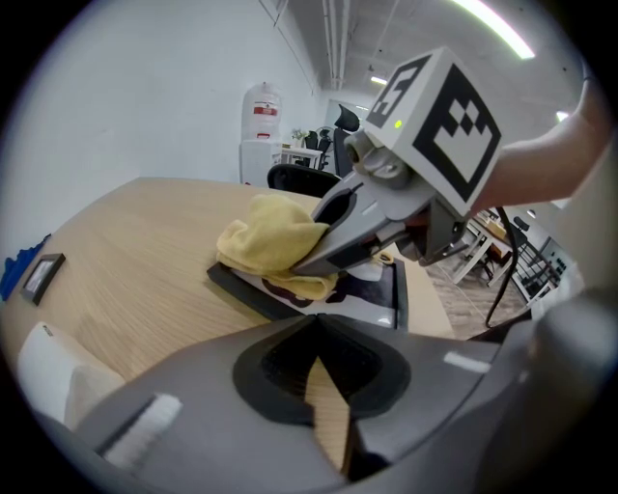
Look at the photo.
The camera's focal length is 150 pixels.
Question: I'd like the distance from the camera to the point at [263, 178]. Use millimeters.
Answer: roughly 1177 mm

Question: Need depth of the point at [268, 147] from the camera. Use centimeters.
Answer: roughly 102.0 cm

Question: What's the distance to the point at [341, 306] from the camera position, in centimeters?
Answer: roughly 13.4 cm

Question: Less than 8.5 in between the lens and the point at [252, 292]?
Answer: yes

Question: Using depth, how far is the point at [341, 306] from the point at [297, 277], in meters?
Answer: roughly 0.051 m

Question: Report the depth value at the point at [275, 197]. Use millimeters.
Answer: roughly 133 mm

